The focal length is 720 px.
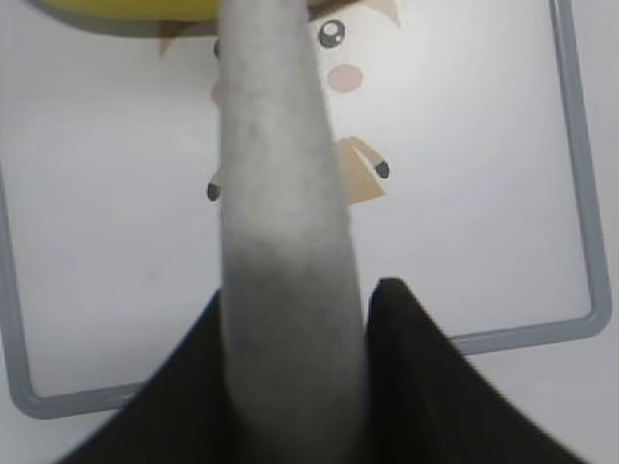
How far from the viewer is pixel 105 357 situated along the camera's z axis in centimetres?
27.0

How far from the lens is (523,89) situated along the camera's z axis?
266mm

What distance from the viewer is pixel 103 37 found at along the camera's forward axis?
0.262 metres

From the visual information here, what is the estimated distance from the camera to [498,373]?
279 millimetres

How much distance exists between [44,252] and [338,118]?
0.387 feet

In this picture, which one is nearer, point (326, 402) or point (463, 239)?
point (326, 402)

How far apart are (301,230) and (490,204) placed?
189 millimetres

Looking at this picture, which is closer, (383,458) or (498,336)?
(383,458)

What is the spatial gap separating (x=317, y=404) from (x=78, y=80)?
0.686 feet

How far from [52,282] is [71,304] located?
0.011 m

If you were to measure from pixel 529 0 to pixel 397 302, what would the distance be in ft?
0.640

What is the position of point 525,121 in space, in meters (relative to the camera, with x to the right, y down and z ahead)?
(0.080, -0.041, 0.266)

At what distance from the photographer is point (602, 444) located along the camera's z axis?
28.1 centimetres

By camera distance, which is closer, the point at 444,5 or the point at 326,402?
the point at 326,402

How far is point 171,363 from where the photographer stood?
0.093m

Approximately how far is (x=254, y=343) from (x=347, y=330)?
0.012 m

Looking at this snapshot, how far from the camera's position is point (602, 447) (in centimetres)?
28.1

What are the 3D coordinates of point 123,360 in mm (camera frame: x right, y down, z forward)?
(-68, 47, 270)

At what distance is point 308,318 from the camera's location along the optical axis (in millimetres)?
90

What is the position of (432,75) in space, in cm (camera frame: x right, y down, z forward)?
(4.6, -5.8, 26.5)

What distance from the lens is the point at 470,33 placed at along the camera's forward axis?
0.264 m
